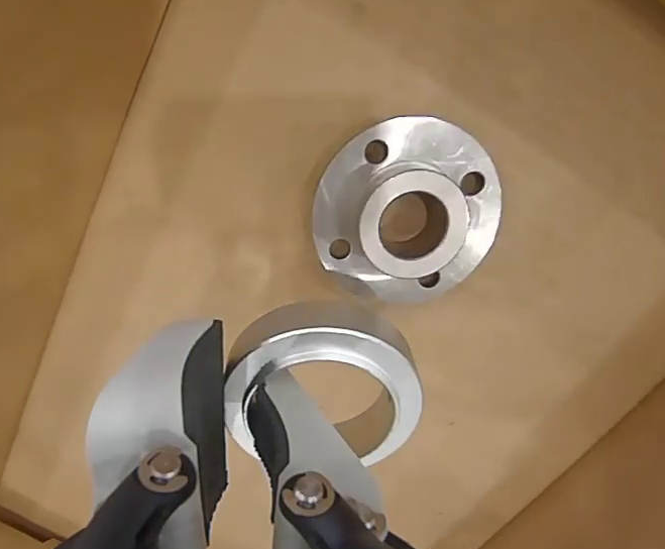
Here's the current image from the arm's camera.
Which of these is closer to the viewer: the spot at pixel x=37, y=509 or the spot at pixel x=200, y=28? The spot at pixel x=200, y=28
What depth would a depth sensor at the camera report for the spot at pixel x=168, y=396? 8.7 cm
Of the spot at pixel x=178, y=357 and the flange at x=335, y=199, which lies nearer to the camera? The spot at pixel x=178, y=357
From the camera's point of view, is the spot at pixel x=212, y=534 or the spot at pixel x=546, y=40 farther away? The spot at pixel x=212, y=534
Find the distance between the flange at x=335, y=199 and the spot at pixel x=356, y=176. 0.9 cm
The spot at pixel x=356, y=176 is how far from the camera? 15.5 cm
